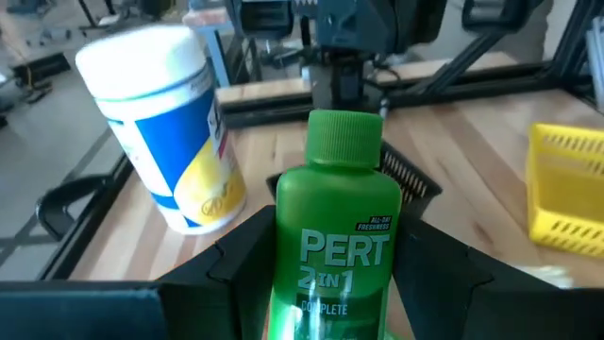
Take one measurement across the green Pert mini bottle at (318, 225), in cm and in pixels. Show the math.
Actual size ≈ 3.5 cm
Edge pixels: (276, 223), (395, 230)
Size in pixels = √((395 - 276)² + (230 - 223)²) = 119 px
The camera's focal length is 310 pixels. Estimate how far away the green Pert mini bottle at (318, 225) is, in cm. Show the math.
Depth = focal length · actual size / size in pixels = 310 · 3.5 / 119 = 9.1 cm
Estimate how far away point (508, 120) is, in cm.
48.0
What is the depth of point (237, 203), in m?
0.38
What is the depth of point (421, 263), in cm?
7.8
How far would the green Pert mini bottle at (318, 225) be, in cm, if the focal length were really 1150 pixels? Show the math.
Depth = focal length · actual size / size in pixels = 1150 · 3.5 / 119 = 33.8 cm
